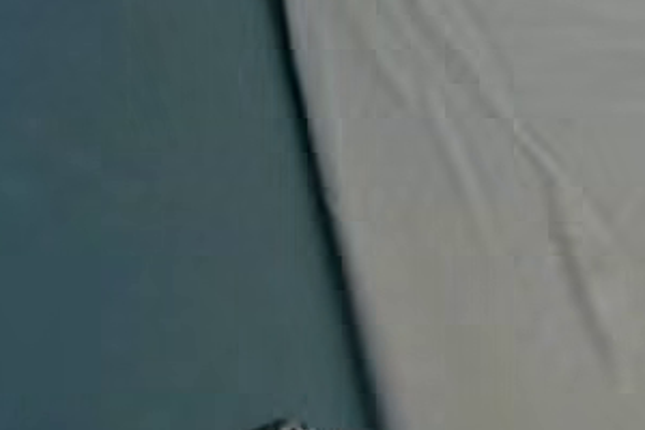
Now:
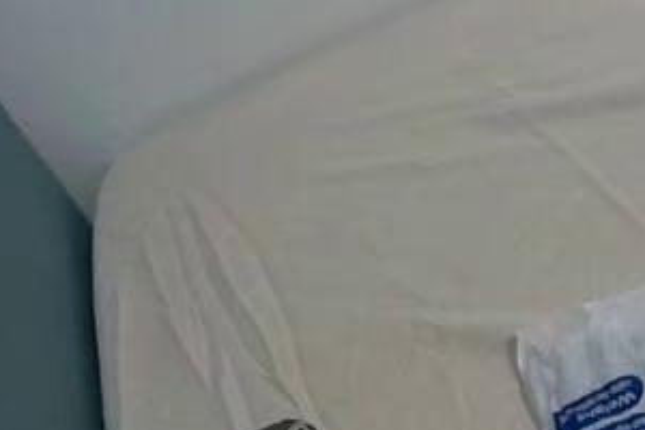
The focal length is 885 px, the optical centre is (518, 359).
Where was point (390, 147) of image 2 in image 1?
out of view
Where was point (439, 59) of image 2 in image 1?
out of view
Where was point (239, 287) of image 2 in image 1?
[441, 23]
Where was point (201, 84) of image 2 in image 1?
out of view
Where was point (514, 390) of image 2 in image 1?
out of view
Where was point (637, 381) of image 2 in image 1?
out of view
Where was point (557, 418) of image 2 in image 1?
out of view
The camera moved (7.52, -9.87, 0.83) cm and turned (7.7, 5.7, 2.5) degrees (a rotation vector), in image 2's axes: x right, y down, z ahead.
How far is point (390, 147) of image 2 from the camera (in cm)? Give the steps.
Same point in image 1: out of view, so can't triangulate
Depth by eye ≈ 71.5 cm
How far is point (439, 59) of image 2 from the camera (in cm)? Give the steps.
Same point in image 1: out of view, so can't triangulate
Depth by eye ≈ 77.8 cm
